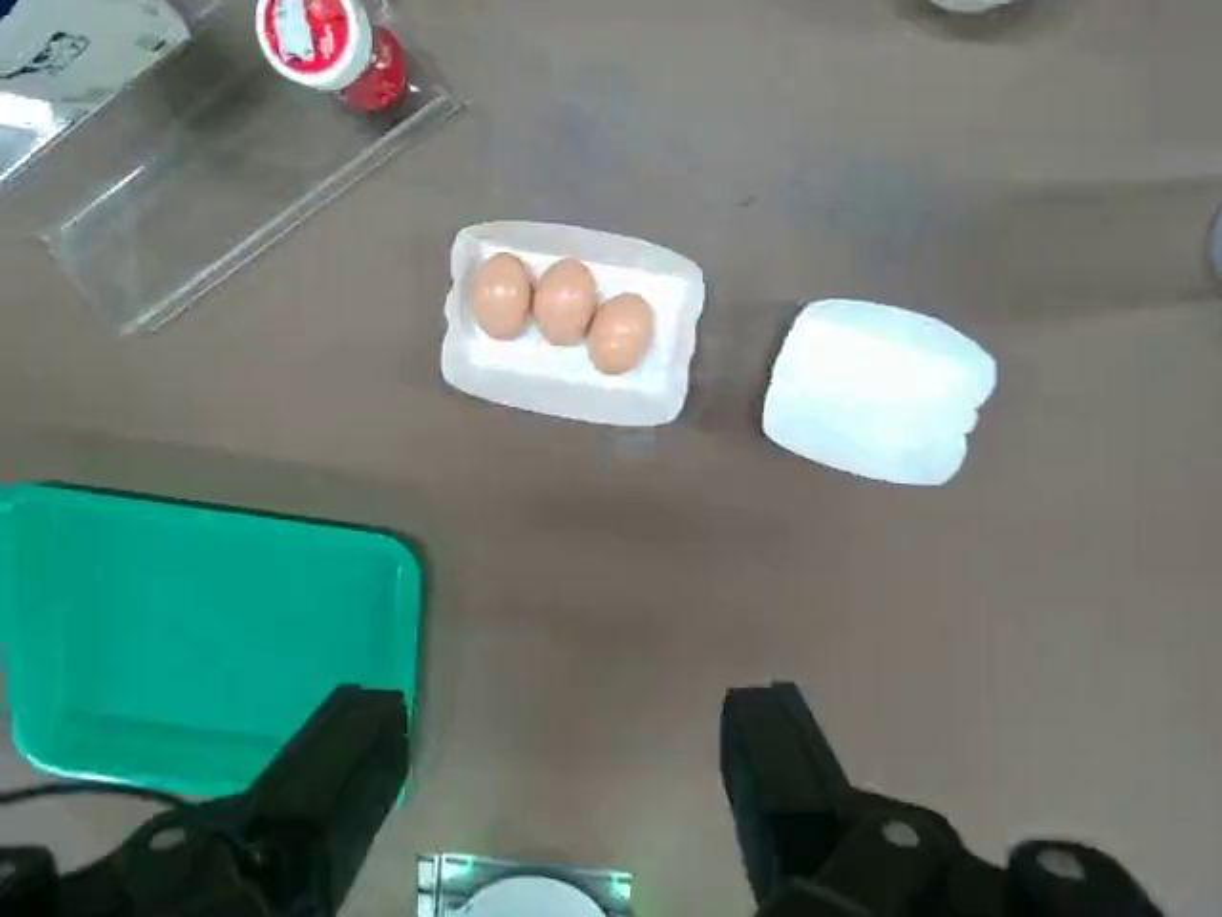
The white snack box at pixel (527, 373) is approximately 17.7cm in width.
